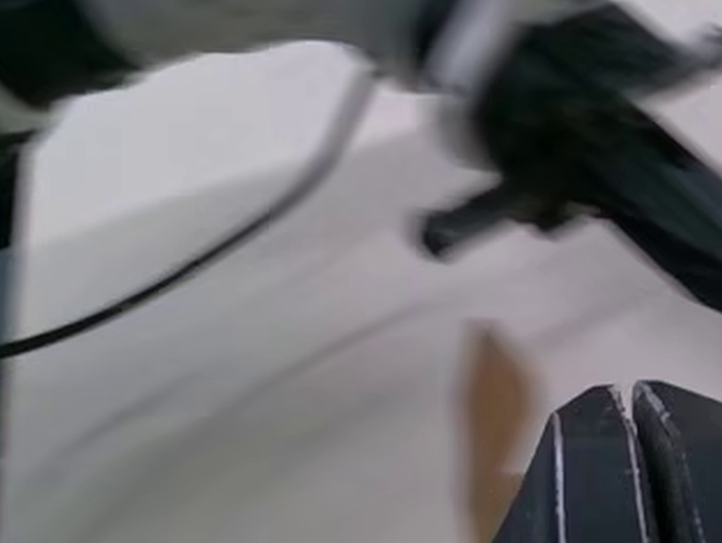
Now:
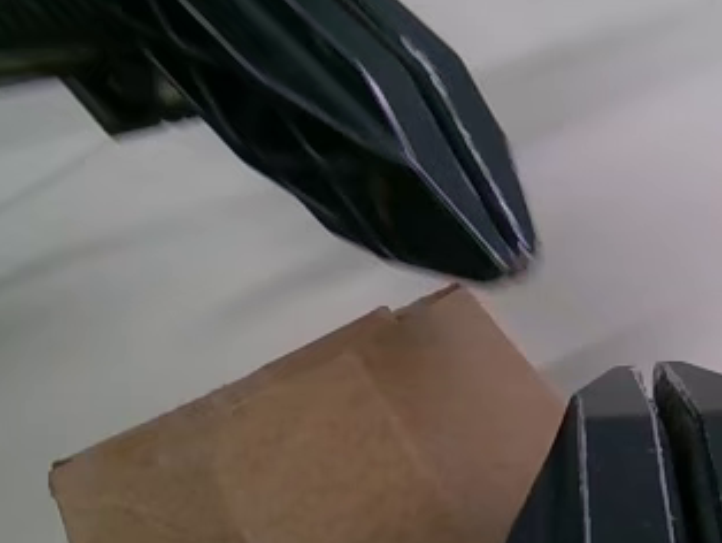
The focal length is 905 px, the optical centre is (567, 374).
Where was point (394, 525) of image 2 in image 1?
out of view
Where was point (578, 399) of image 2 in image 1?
on the gripper
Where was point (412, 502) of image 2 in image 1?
out of view
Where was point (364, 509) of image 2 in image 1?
out of view
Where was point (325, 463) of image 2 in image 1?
out of view
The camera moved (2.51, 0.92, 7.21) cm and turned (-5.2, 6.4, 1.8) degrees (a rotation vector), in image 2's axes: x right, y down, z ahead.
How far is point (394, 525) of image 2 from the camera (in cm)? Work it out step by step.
In image 1: out of view, so can't triangulate
Depth by eye: about 10.9 cm
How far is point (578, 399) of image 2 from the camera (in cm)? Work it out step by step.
In image 1: it moves with the camera, so can't triangulate
Depth by eye: about 8.0 cm
